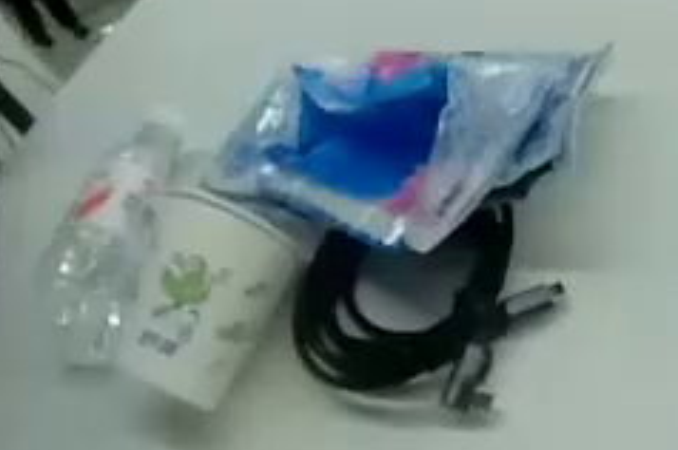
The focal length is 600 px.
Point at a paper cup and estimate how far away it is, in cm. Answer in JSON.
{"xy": [223, 266], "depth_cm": 24.4}
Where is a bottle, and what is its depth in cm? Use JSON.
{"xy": [95, 254], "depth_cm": 32.3}
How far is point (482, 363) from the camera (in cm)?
21.2
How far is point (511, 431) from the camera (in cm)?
20.0
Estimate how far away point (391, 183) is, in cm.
25.0
